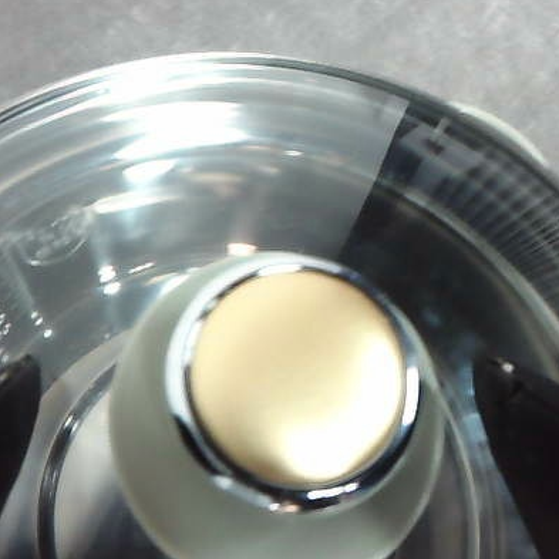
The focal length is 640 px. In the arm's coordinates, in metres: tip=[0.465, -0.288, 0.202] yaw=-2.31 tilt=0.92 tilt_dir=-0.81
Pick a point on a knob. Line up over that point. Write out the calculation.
Knob: at (292, 400)
Going straight down, the gripper lands at: (257, 373)
Offset right in the image ≈ 0.005 m
Offset up in the image ≈ -0.009 m
Image right, in the arm's axes = (cos(yaw), sin(yaw)) = (cos(-2.31), sin(-2.31)) = (-0.674, -0.739)
Image up, in the arm's axes = (-sin(yaw), cos(yaw)) = (0.739, -0.674)
Move = offset right × image right + offset up × image up = 0.005 × (-0.674, -0.739) + (-0.009) × (0.739, -0.674) = (-0.010, 0.002) m
Goal = tip + move = (0.465, -0.288) + (-0.010, 0.002) = (0.455, -0.286) m
Distance to move = √((-0.010)² + 0.002²) = 0.010 m
Lined up to begin with (within 0.02 m)? 0.010 < 0.02, so yes
